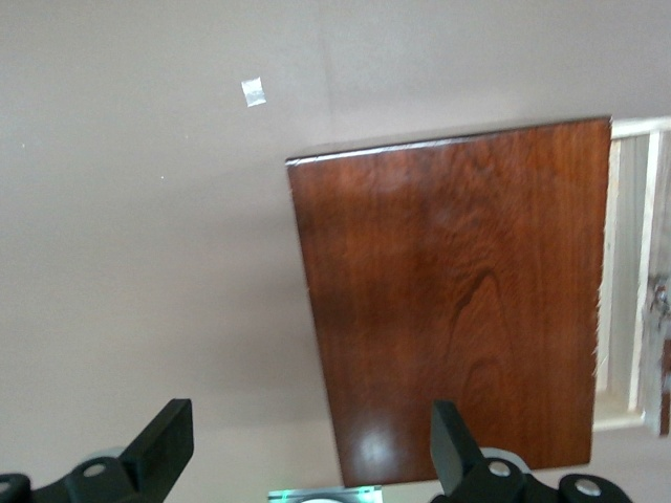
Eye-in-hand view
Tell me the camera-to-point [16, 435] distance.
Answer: ~26.7 in
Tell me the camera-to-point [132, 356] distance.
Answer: ~24.7 in
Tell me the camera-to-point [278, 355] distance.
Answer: ~24.4 in
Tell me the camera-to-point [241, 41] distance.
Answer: ~19.3 in
